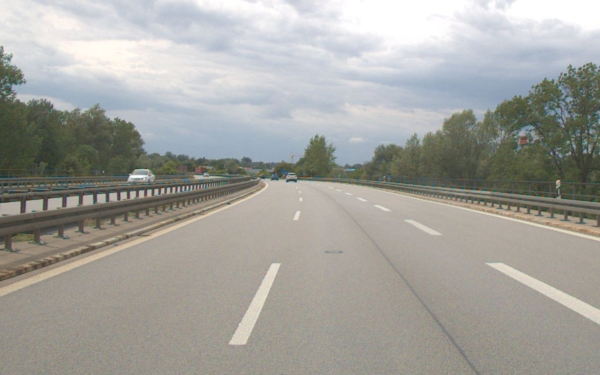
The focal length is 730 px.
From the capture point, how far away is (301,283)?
10.1 meters

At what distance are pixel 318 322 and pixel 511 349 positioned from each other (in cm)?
206

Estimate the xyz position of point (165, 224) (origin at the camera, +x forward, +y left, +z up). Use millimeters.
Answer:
(21659, 3900, -1036)

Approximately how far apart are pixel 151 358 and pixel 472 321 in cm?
329

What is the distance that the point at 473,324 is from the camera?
724 centimetres

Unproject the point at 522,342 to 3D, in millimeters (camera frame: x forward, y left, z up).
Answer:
(6394, -1980, -1318)

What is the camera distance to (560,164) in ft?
219

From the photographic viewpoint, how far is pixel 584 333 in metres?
6.76

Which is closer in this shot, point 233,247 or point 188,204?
point 233,247

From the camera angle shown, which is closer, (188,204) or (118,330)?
(118,330)

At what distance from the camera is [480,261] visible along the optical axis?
12.3 meters

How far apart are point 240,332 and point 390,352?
1.56 metres

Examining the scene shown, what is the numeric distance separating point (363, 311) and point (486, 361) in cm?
229

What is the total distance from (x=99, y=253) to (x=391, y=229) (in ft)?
26.5

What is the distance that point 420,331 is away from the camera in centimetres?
693

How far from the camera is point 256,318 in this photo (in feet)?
25.2

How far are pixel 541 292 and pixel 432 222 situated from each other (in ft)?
43.1

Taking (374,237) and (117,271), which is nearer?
(117,271)

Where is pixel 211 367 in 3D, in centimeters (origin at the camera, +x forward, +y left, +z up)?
(582, 70, -135)

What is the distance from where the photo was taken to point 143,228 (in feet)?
63.6

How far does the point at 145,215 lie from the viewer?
23.2m

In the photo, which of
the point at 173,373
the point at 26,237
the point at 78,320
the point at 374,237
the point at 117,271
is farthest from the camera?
the point at 374,237

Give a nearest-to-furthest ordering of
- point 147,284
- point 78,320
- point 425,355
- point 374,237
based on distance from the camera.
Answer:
point 425,355 < point 78,320 < point 147,284 < point 374,237
